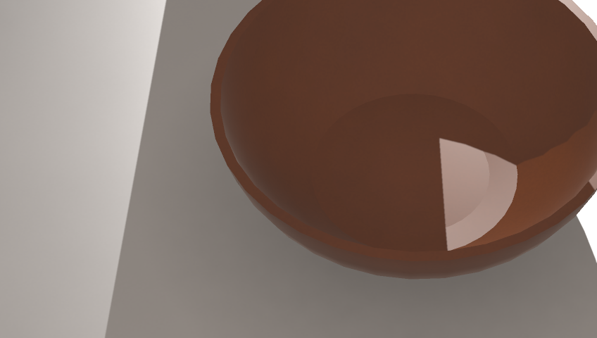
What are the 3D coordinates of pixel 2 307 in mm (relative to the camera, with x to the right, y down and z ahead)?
(-86, 40, 406)

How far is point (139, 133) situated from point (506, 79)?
117 millimetres

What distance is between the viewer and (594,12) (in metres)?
0.470

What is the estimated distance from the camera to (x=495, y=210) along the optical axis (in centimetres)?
41.5

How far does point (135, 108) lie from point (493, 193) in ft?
0.391

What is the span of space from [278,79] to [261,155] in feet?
0.094

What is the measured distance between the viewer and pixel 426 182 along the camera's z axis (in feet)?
1.386

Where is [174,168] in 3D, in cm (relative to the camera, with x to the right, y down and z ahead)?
(-3.9, 0.0, 43.5)

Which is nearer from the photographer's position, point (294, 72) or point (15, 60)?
point (294, 72)

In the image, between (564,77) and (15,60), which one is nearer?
(564,77)

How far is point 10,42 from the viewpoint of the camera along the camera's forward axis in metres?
0.473

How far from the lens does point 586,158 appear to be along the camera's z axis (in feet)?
1.312

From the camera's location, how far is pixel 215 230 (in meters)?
0.420

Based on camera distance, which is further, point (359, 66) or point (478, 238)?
point (359, 66)

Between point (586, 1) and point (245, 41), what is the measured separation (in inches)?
5.07

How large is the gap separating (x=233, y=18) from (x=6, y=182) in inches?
3.82

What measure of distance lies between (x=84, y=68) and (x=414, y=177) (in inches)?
4.69

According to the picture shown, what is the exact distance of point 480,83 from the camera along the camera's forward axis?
0.439m

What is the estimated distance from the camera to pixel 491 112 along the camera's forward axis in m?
0.436

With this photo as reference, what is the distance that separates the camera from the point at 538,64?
0.428 meters

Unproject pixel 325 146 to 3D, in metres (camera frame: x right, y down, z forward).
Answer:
(0.008, -0.007, 0.433)
